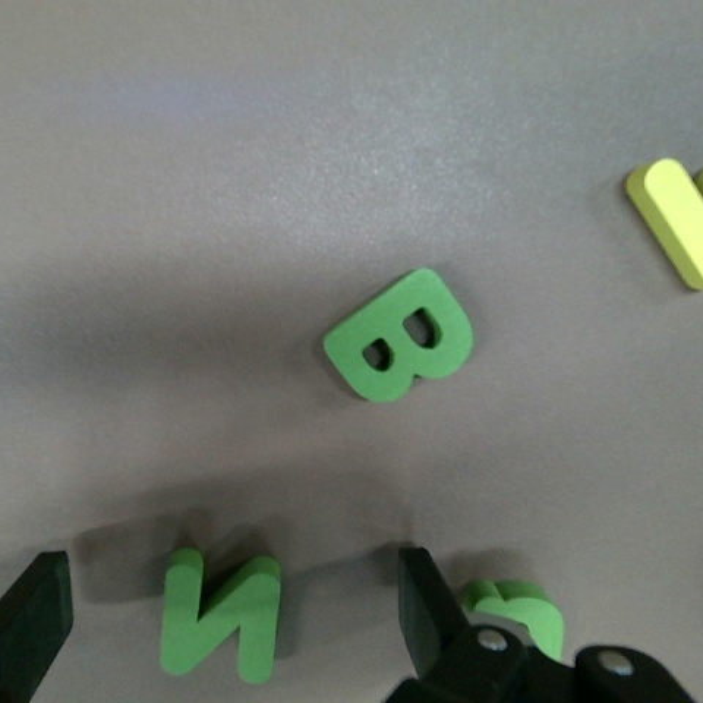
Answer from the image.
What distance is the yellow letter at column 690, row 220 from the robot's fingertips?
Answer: Approx. 142mm.
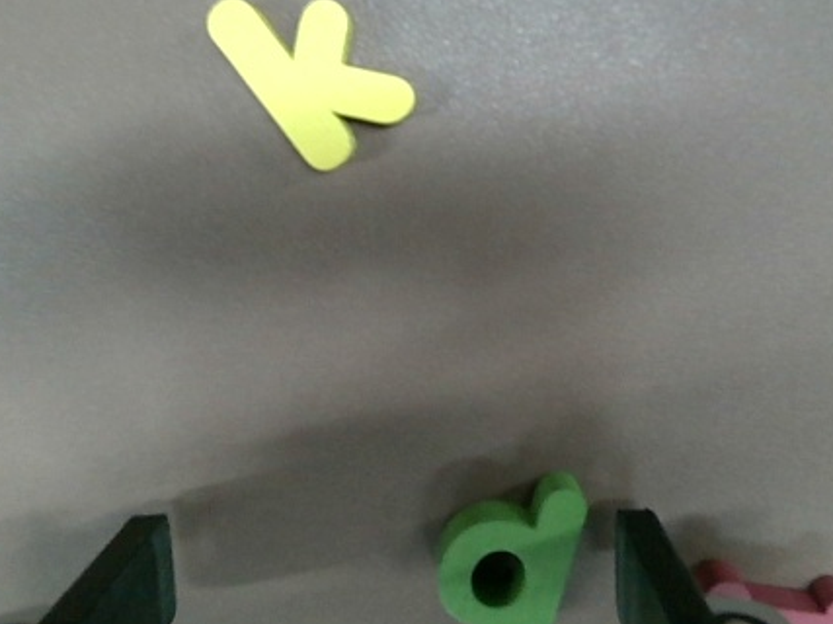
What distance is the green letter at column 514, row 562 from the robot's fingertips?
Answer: Approx. 29mm.
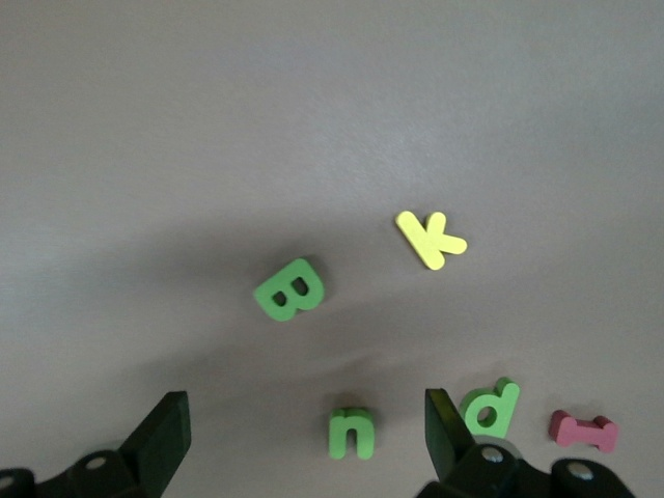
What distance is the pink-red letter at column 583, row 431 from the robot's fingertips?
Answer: Approx. 155mm.
